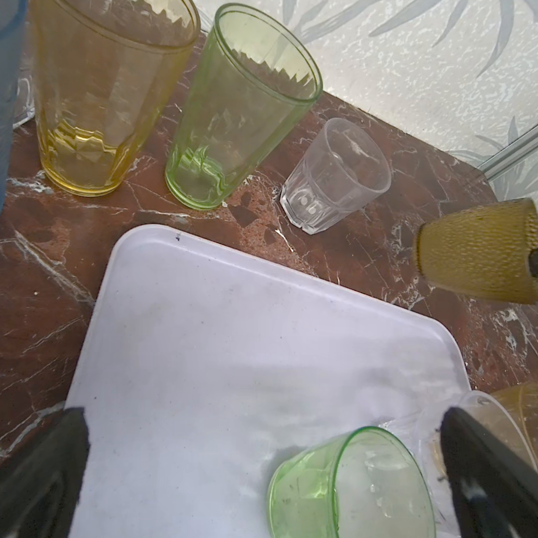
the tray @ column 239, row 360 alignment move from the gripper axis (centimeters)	2.0 left, 11.5 down
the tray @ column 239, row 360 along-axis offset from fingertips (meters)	0.133
